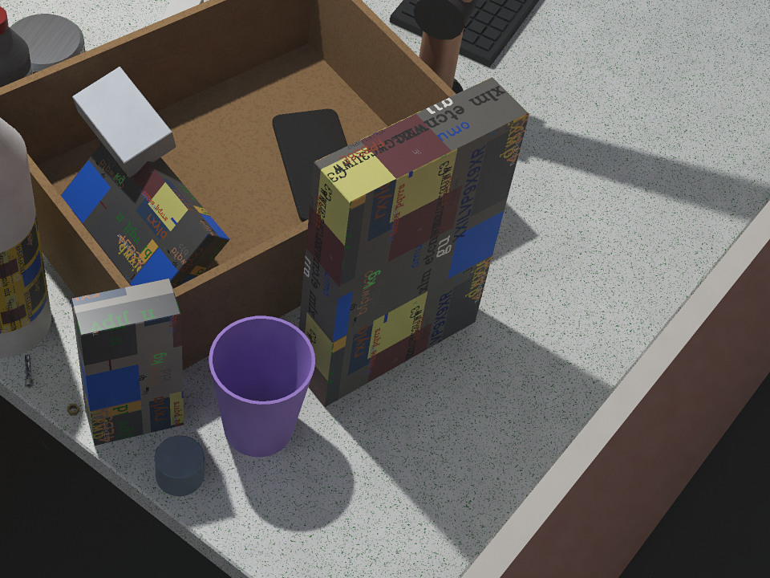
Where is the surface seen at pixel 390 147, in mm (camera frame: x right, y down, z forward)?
(4, -112, 1124)

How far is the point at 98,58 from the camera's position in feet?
4.61

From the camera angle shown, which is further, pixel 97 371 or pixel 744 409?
pixel 744 409

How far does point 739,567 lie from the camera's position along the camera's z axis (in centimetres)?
201.7

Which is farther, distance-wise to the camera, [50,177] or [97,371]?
[50,177]

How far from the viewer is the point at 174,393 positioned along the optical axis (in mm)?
1250

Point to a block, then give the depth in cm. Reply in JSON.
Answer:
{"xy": [124, 121], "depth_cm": 134.7}

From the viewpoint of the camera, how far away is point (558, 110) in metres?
1.58

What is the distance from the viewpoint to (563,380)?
1370mm

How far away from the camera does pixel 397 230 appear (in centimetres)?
116.5

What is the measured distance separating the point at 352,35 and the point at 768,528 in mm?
1013

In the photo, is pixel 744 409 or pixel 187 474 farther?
pixel 744 409

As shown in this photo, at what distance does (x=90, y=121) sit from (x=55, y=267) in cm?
14.7

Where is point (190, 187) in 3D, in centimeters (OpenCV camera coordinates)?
(-20.0, -10.4, 146.2)

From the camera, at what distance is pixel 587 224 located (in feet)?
4.89

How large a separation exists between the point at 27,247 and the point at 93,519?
0.82 meters

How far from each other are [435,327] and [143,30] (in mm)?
420

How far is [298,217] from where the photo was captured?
57.18 inches
